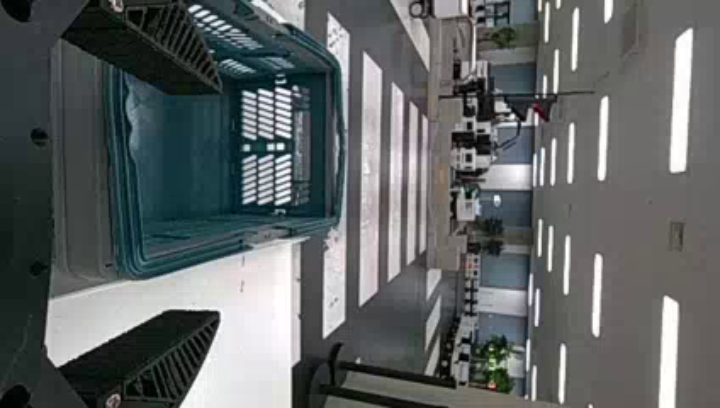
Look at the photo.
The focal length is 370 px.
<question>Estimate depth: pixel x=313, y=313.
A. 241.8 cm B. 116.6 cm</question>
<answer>A</answer>
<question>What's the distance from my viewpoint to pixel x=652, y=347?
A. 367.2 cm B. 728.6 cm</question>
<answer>A</answer>
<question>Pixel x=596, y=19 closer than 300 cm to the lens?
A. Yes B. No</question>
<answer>B</answer>
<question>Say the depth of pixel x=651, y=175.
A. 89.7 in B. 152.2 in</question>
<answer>B</answer>
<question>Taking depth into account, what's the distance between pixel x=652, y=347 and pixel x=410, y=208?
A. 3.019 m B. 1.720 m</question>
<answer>A</answer>
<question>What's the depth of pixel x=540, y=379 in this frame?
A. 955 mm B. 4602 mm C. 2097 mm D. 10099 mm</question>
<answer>D</answer>
